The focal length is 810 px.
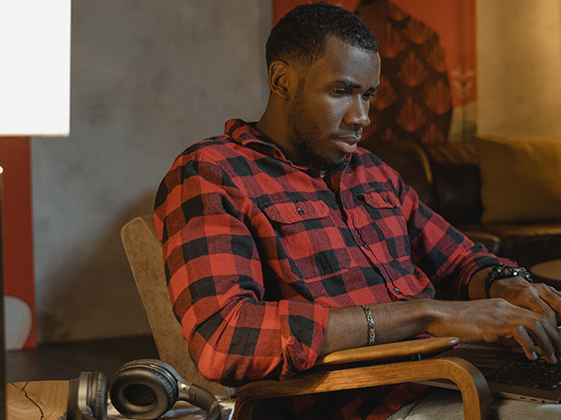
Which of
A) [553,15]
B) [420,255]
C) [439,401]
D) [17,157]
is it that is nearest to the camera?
[439,401]

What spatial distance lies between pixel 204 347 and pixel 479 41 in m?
4.37

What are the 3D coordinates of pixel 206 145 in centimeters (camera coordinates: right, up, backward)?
(-13, 12, -153)

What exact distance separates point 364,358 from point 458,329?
20 cm

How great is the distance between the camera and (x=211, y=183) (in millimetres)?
1433

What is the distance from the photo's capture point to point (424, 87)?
16.4ft

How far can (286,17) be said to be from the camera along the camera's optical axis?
1674 mm

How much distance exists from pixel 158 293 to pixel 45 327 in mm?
2620

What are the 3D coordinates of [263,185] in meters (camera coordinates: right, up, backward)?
(-0.03, 0.05, -1.54)

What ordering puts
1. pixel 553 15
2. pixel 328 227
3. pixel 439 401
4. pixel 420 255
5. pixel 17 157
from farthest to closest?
pixel 553 15 > pixel 17 157 > pixel 420 255 > pixel 328 227 > pixel 439 401

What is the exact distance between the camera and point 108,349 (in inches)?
148

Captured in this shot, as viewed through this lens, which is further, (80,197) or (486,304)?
(80,197)

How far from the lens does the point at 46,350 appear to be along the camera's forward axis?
3.80 m

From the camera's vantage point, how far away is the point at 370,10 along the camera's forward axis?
4797 mm

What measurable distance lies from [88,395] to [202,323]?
258 mm

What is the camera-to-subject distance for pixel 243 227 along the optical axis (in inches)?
54.9

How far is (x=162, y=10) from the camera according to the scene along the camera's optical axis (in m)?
4.00

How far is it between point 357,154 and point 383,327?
22.3 inches

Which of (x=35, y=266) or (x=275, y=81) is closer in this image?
(x=275, y=81)

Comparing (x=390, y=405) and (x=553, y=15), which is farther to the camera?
(x=553, y=15)

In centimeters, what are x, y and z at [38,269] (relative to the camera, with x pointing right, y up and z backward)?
(-111, -28, -389)

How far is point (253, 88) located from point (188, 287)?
293 cm

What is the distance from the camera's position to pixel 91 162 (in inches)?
154
